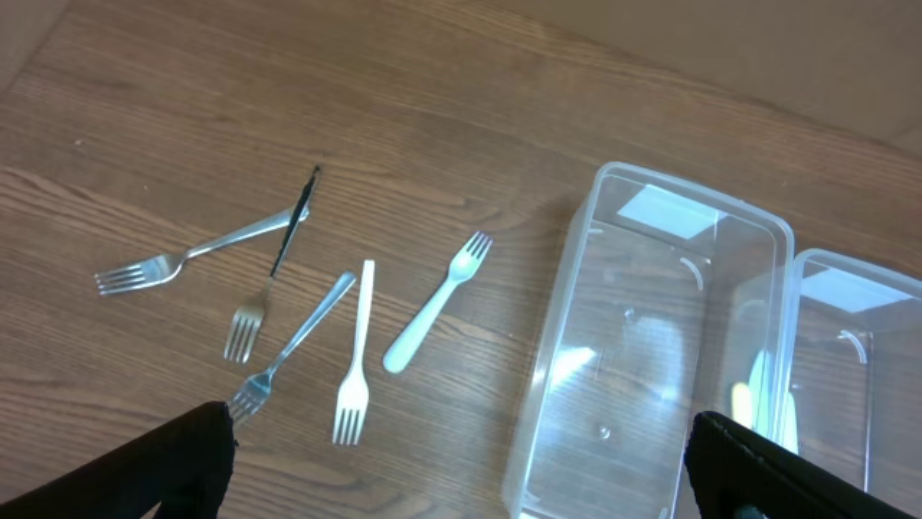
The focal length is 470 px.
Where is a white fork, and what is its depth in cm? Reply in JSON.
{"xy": [353, 388], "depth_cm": 42.3}
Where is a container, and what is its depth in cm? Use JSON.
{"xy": [664, 323], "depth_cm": 47.7}
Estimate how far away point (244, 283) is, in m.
0.439
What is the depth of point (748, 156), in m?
0.547
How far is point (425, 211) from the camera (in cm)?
48.0
